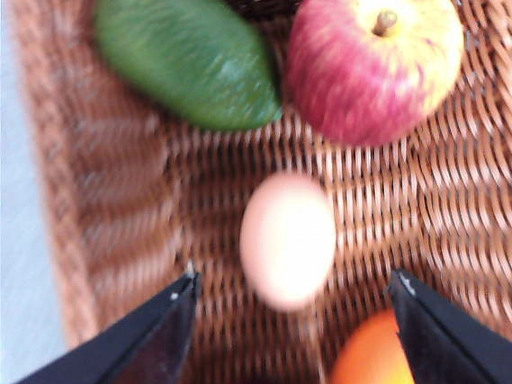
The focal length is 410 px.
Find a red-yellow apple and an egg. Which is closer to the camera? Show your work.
Red-yellow apple: at (376, 46), depth: about 14.5 cm
Egg: at (289, 229), depth: about 17.4 cm
Depths: 14.5 < 17.4
Closer to the camera: red-yellow apple
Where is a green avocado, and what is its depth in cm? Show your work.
Pixel: (173, 39)
Edge pixels: (158, 101), (224, 2)
Apparent size = sqrt((224 - 158)^2 + (101 - 2)^2) = 119 px
Real size: about 4.8 cm
Depth = focal length * real size / apparent size = 410 * 4.8 / 119 = 16.5 cm
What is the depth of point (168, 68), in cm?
15.6
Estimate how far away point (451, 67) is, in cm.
15.4
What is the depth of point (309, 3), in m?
0.15
